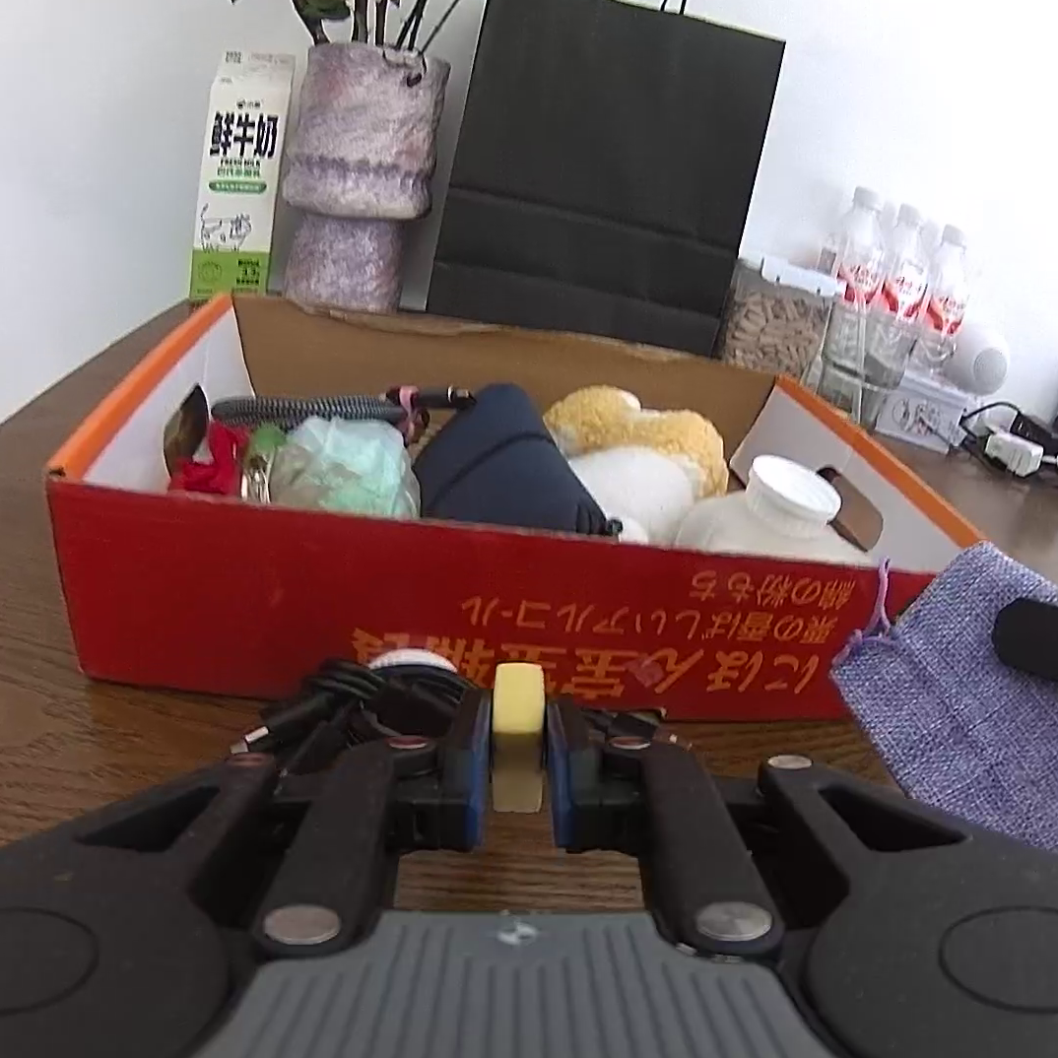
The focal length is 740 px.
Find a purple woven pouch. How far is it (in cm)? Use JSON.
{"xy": [1048, 764], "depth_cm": 14.4}
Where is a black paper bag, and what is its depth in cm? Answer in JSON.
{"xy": [616, 124], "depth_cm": 54.2}
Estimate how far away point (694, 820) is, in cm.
7.7
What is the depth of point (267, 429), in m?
0.249
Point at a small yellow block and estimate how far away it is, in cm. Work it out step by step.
Position in the image: (517, 685)
Endpoints: (517, 812), (519, 663)
Span in the image = √((519 - 517)² + (812 - 663)²) = 149 px
Physical span ≈ 2.7 cm
Distance = focal length × physical span / span in the image = 740 × 2.7 / 149 = 13.4 cm
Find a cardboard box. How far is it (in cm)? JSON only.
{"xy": [183, 591], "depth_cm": 18.5}
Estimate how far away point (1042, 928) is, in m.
0.048
